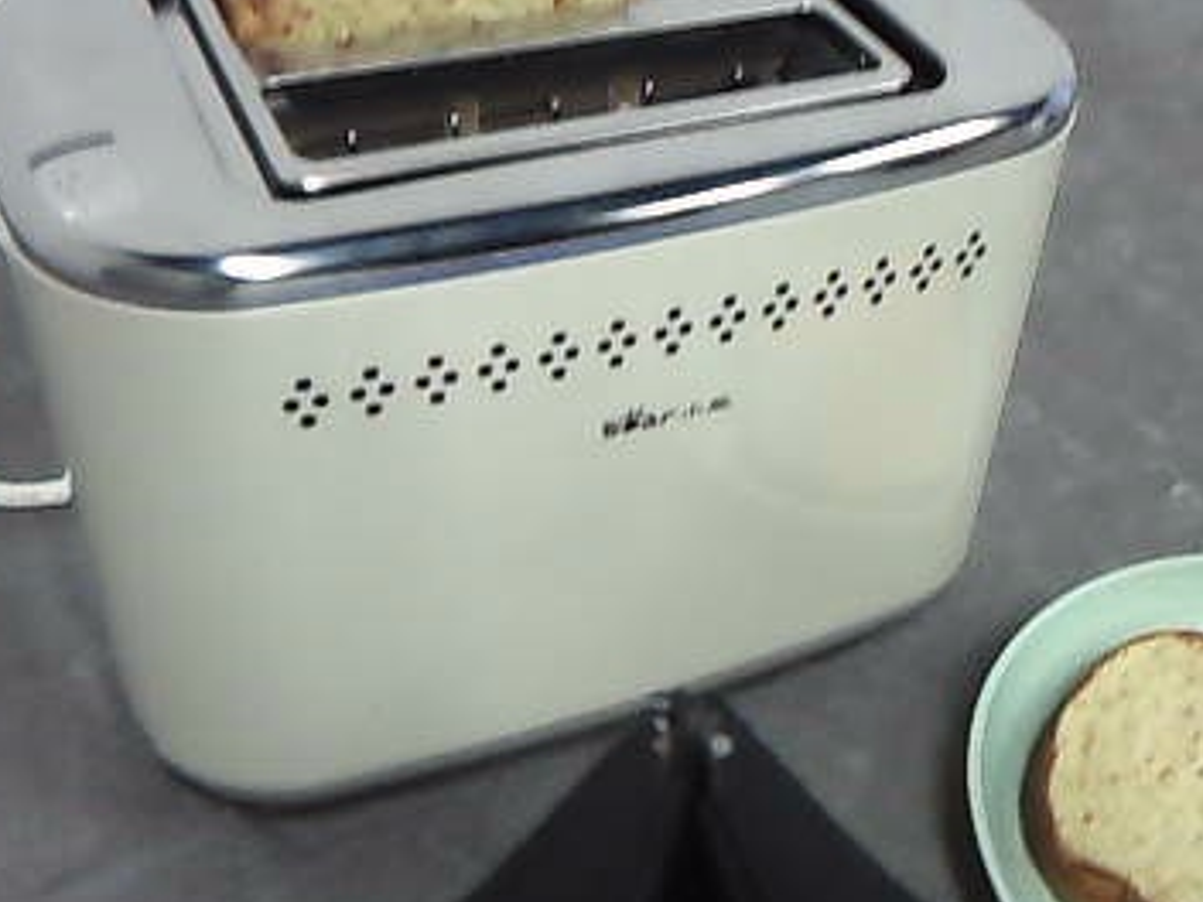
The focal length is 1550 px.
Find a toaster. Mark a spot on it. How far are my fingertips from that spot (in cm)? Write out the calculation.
Where the fingertips would meet: at (688, 745), depth ≈ 13.3 cm
Toaster: at (531, 380), depth ≈ 33.4 cm
Forward = object depth - fingertip depth = 33.4 - 13.3 = 20.1 cm
Right of the fingertips ≈ -3.4 cm
Down from the fingertips ≈ -3.8 cm
Distance = √(forward² + right² + down²) = √(20.1² + (-3.4)² + (-3.8)²) = 20.7 cm
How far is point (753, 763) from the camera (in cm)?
11.6
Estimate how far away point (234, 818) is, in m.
0.415
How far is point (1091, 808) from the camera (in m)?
0.409
